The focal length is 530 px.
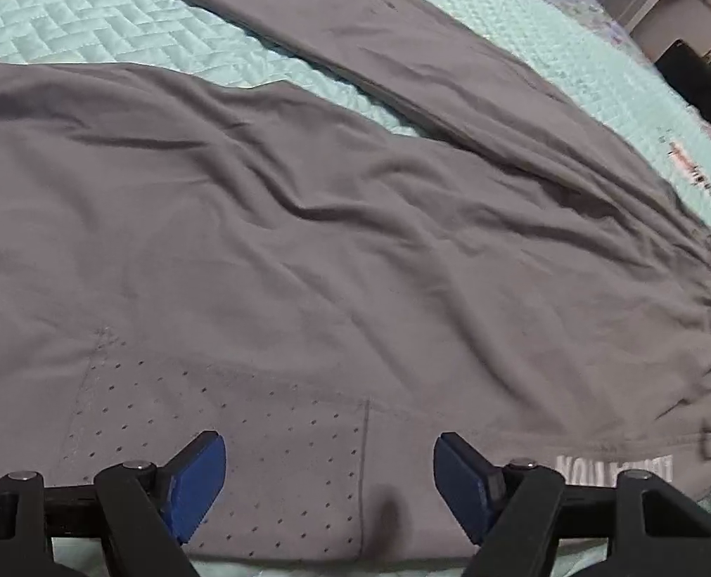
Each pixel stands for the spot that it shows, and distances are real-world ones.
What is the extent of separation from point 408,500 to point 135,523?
4.92 inches

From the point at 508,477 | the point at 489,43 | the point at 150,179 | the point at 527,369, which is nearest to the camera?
the point at 508,477

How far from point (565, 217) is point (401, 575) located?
0.256 metres

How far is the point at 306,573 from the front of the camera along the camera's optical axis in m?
0.155

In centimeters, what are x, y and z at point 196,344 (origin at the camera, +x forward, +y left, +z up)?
(17.5, 5.5, -1.9)

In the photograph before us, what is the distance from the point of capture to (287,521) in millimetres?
158

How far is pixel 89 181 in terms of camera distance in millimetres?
185

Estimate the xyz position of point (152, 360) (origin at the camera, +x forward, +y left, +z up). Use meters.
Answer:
(0.165, 0.068, -0.024)

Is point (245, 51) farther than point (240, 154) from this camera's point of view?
Yes

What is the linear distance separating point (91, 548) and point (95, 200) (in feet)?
0.417

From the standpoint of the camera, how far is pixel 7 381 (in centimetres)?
13.6

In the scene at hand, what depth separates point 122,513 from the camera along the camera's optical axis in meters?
0.074

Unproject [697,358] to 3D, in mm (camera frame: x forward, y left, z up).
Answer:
(328, -258, -48)

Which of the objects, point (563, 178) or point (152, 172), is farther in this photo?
point (563, 178)

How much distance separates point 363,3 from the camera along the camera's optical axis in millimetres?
389

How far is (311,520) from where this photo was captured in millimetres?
161

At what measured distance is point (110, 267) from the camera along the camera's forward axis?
0.172 m

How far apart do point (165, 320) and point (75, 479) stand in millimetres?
64

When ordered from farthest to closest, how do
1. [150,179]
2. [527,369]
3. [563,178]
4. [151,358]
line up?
[563,178] → [527,369] → [150,179] → [151,358]

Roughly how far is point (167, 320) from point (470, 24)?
487 millimetres

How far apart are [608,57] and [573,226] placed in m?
0.698

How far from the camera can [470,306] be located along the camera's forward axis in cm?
23.7

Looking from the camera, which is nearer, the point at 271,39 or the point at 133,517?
the point at 133,517
